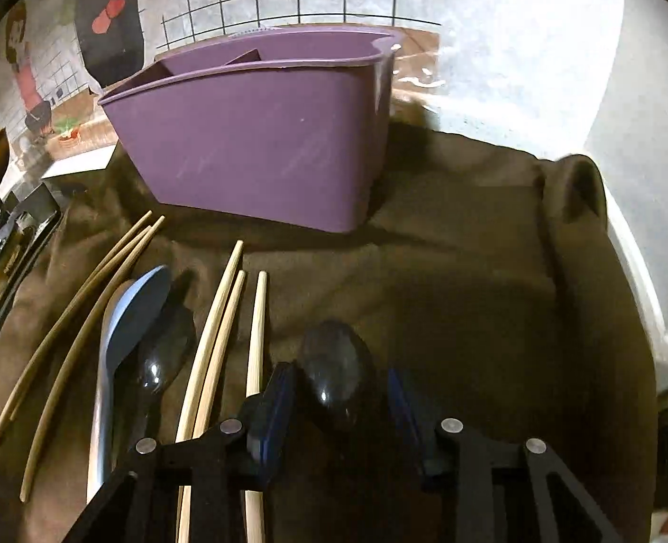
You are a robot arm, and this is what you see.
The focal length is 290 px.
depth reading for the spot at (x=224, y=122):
12.3 cm.
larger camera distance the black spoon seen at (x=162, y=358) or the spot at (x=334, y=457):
The black spoon seen at (x=162, y=358).
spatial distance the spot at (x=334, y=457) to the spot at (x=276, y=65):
15.7 cm.
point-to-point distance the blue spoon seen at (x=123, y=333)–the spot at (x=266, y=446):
10.0 cm.
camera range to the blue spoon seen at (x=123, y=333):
11.4 cm.
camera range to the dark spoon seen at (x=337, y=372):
10.7 cm.
